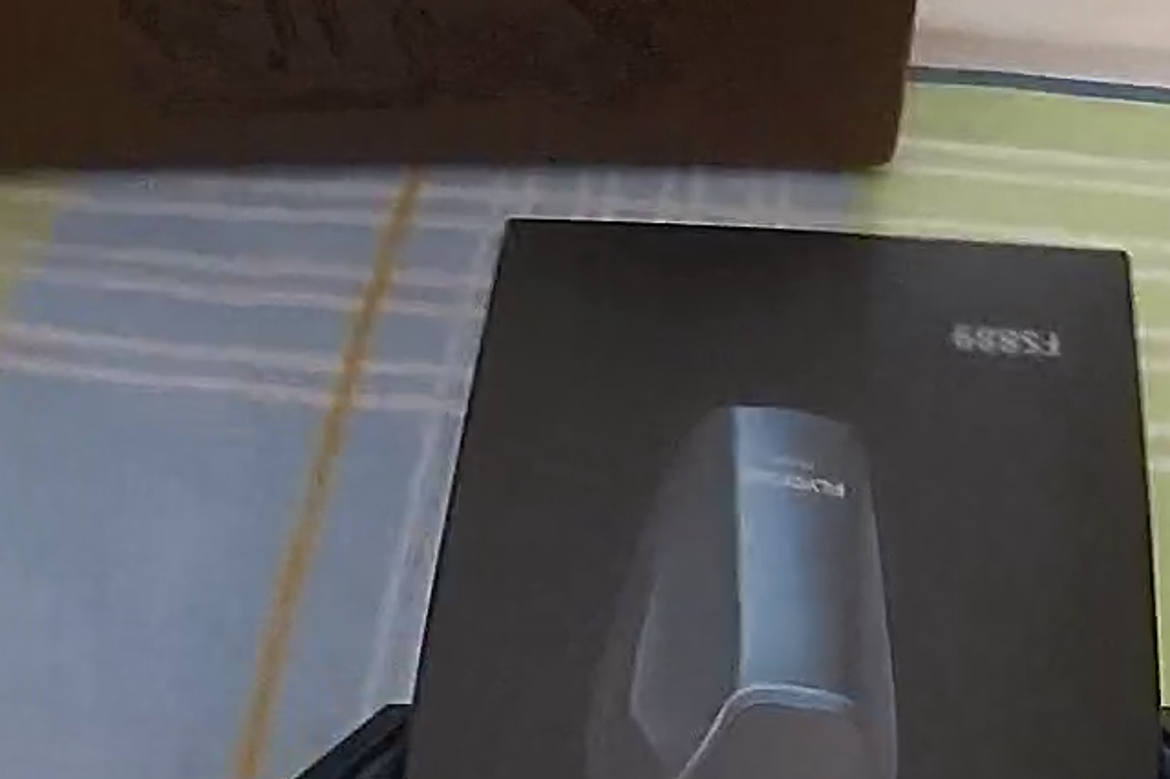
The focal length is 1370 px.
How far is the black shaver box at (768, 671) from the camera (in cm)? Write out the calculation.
Actual span ≈ 6.5 cm
Endpoints: (423, 658), (1155, 687)
Span in the image = √((1155 − 423)² + (687 − 658)²) = 733 px
Depth = focal length × actual span / span in the image = 1370 × 6.5 / 733 = 12.1 cm
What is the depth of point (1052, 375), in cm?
13.2
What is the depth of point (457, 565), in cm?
12.2
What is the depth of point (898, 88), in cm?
20.7
